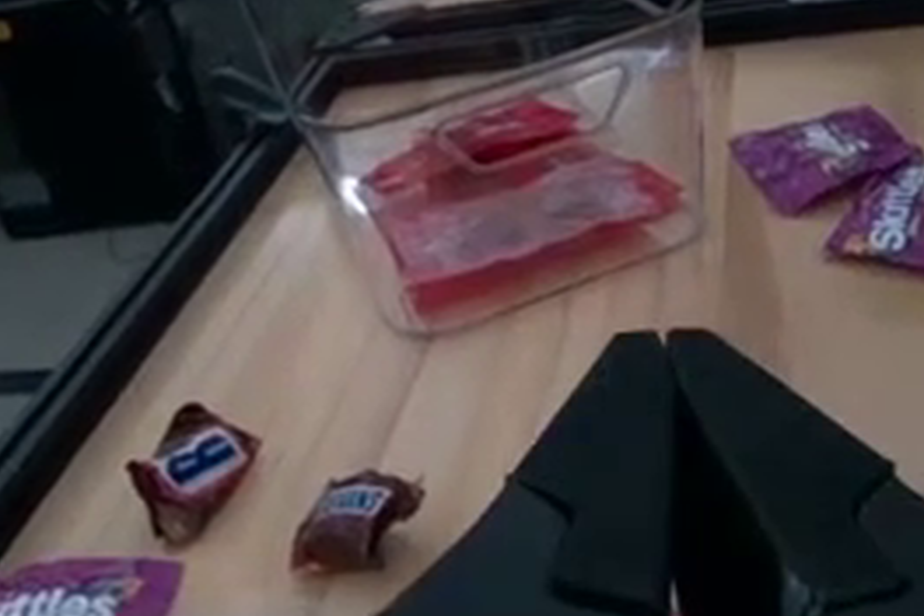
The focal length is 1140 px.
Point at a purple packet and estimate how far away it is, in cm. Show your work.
Location: (803, 159)
Endpoints: (752, 177), (908, 140)
Size in pixels = √((908 − 752)² + (177 − 140)²) = 160 px
True size ≈ 7.2 cm
Depth = focal length × true size / size in pixels = 1140 × 7.2 / 160 = 51.3 cm
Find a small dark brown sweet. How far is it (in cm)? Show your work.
Location: (369, 498)
Endpoints: (324, 573), (383, 474)
Size in pixels = √((383 − 324)² + (573 − 474)²) = 115 px
True size ≈ 3.7 cm
Depth = focal length × true size / size in pixels = 1140 × 3.7 / 115 = 36.7 cm
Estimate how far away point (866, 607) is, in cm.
5.9
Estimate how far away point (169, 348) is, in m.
0.494
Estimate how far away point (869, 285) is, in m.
0.438
